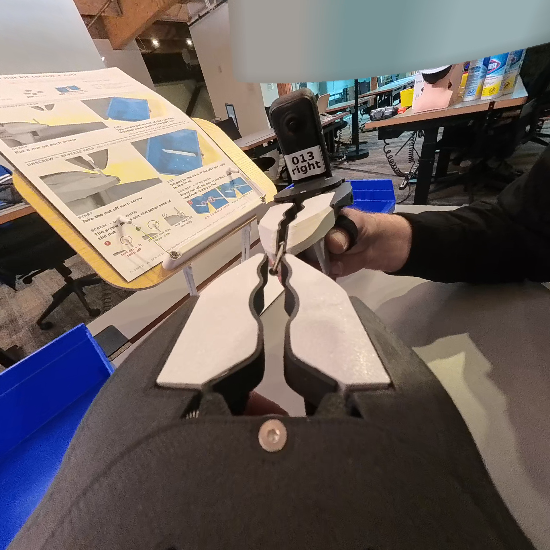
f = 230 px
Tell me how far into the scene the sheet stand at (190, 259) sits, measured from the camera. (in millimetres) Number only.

338

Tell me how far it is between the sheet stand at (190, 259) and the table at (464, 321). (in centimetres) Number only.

40.8

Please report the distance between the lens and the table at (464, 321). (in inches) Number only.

13.1

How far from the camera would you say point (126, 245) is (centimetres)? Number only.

30.5

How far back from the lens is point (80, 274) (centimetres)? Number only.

252.3

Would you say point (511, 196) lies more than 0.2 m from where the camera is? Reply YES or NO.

YES

